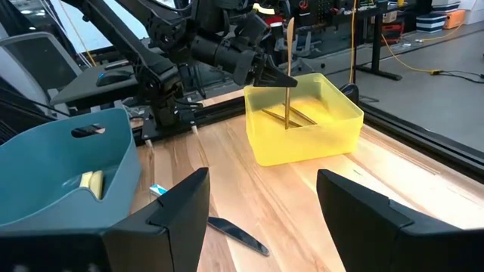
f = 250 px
Distance from the end of the fingers to the dark knife-like utensil located at x=236, y=233, please. No need to be exact. Spell it out. twenty-two centimetres
